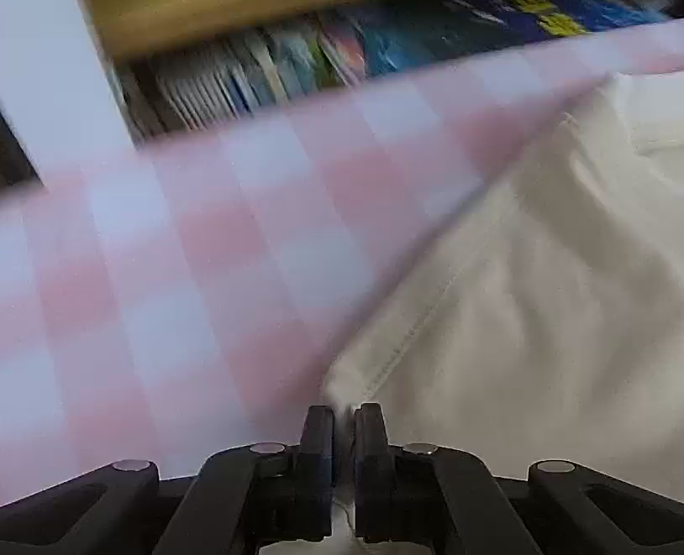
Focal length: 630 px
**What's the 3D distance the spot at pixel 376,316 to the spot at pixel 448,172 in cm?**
6.2 cm.

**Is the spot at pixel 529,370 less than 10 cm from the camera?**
No.

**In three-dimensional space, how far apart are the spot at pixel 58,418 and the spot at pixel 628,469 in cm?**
16.1 cm.

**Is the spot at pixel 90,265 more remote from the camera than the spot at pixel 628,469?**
Yes.

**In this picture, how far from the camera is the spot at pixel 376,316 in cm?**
17.8 cm.

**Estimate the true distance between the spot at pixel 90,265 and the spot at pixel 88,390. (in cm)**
4.4 cm.

